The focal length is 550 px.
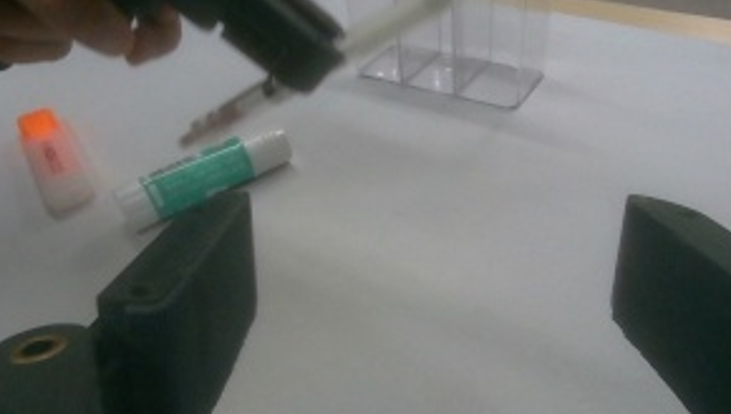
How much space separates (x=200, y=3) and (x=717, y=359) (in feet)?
0.540

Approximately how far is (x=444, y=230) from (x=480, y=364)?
0.077 metres

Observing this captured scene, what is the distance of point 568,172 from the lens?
298mm

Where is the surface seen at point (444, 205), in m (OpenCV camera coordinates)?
(0.042, -0.001, 0.288)

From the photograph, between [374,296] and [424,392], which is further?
[374,296]

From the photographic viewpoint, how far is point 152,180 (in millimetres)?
289

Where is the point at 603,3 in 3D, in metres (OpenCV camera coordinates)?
(0.233, -0.198, 0.519)

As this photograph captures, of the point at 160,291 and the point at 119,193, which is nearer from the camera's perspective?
the point at 160,291

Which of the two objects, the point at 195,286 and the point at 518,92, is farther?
the point at 518,92

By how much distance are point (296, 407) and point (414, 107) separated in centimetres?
21.9

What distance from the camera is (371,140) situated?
0.341 meters

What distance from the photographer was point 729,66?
0.367m

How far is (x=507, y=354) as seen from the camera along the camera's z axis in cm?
21.8

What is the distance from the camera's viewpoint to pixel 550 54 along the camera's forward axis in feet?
1.327

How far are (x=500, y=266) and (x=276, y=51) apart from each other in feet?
0.453

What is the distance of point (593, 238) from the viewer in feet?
0.852

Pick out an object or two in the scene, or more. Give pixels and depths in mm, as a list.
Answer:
- glue stick (202, 180): 297 mm
- small orange-capped tube (54, 160): 339 mm

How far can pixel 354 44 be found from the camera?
214 millimetres
